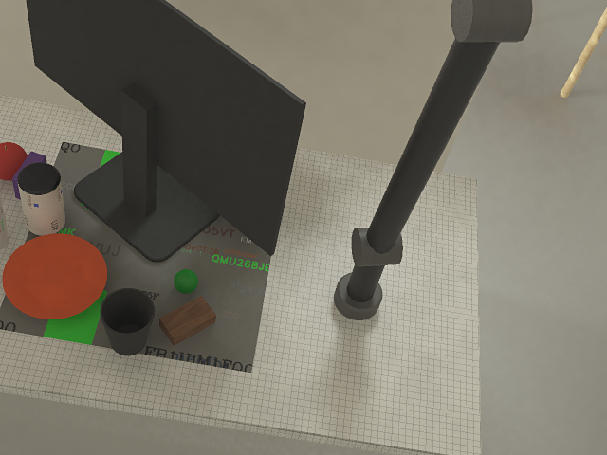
### What's the spatial distance between the ball at pixel (x=186, y=281) and the cup at pixel (x=127, y=318)?
0.4 feet

### What's the spatial distance between the block at pixel (x=187, y=320) and the spot at pixel (x=16, y=427)?
2.8 feet

### What's the spatial distance between the spot at pixel (x=348, y=305) and the monitor at pixel (x=171, y=121)?
1.4 feet

### What's the spatial distance between the spot at pixel (x=512, y=176) and the spot at pixel (x=169, y=229)?
4.9 feet

### What's the spatial distance between the spot at pixel (x=78, y=27) and the spot at pixel (x=516, y=86)?
6.3 feet

### For this image, determine the depth of the block at pixel (x=187, y=320).
4.6 feet

### Less than 10 feet between the lens and the ball at pixel (x=186, y=281)?
yes

### how far away is the monitor at pixel (x=171, y=121) from the camera in this shot
4.4 feet

